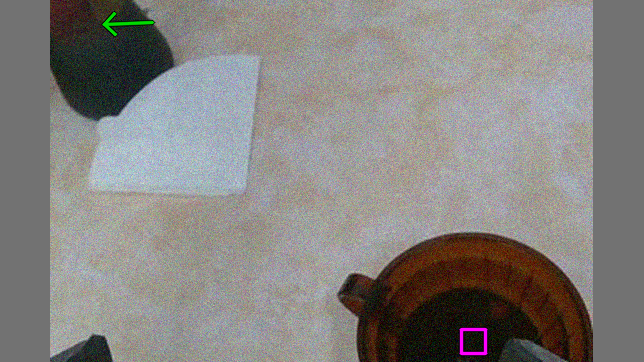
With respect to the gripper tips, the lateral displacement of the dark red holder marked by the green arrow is 13.9 centimeters left.
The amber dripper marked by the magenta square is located 24.1 centimeters from the end effector's fingertips.
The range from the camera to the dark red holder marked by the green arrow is 43.4 centimeters.
